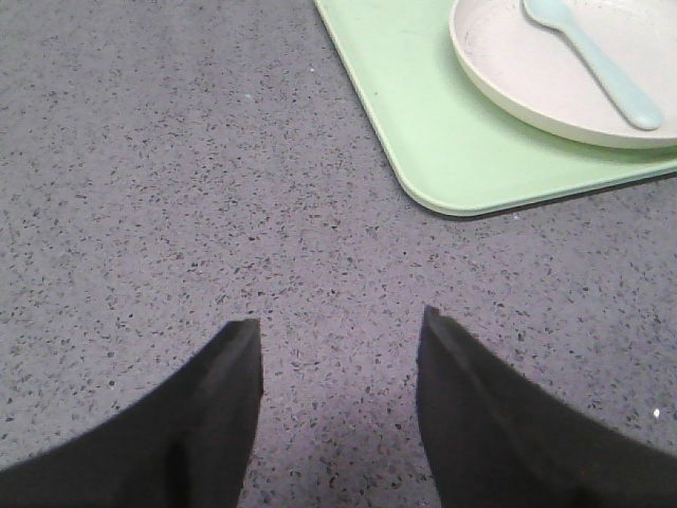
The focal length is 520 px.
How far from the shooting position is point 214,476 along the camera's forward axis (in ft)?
0.280

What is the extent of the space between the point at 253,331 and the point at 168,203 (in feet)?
0.633

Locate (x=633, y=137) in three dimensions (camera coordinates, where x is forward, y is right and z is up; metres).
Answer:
(0.293, 0.164, 0.052)

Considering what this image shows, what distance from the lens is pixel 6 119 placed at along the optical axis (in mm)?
325

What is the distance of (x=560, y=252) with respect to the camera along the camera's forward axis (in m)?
0.274

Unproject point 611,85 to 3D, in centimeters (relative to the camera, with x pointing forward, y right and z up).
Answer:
(34.3, 17.9, 9.5)

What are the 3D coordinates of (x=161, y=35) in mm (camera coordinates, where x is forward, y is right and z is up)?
(383, -131, 143)

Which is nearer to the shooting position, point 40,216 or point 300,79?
point 40,216

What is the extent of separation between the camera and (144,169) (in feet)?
0.987

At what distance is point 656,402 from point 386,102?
22.3cm

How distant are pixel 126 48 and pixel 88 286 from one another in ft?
0.654

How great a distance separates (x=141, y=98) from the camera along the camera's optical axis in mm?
339

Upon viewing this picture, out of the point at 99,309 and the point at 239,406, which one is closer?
the point at 239,406

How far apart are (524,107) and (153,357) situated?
0.238m

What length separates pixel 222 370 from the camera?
9.2 cm

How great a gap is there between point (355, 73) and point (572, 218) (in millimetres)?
161

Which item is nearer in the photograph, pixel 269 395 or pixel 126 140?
pixel 269 395

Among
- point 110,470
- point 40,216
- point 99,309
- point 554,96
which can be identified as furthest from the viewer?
point 554,96

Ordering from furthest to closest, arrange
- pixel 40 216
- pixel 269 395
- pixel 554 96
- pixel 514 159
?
pixel 554 96 > pixel 514 159 > pixel 40 216 > pixel 269 395

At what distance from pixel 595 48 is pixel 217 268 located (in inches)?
11.73

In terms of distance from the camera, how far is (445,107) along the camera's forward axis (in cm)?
34.1

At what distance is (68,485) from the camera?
60 mm

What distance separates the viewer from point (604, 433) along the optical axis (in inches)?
2.79
